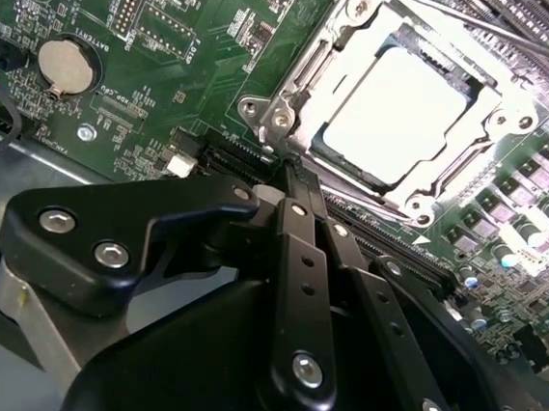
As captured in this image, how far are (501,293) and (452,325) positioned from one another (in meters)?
0.124

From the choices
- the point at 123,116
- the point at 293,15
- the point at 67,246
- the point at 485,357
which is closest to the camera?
the point at 67,246

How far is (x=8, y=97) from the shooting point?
140mm

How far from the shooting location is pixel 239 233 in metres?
0.113

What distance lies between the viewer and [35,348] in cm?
7.2

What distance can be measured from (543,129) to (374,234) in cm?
8.1

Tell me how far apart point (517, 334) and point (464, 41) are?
171mm

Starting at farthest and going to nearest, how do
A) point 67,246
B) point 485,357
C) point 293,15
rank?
point 293,15 > point 485,357 > point 67,246

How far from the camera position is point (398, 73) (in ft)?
0.452

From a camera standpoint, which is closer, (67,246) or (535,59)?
(67,246)

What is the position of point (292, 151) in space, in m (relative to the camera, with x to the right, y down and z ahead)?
(0.008, -0.022, 0.160)

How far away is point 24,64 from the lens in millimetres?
145

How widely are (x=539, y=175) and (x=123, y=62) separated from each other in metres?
0.174

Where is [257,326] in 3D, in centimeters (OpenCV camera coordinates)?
(-0.4, 2.5, 7.9)

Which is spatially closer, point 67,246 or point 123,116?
point 67,246

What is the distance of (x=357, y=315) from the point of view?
3.62 inches

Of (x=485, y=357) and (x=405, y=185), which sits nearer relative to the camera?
(x=485, y=357)

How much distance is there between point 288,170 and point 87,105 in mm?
87

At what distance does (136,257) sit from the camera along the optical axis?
2.98 inches

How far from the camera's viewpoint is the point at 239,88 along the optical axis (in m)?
0.150

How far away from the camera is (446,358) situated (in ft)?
0.319

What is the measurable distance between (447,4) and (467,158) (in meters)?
0.060

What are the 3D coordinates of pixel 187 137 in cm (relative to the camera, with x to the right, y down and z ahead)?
(-3.3, -2.5, 14.3)
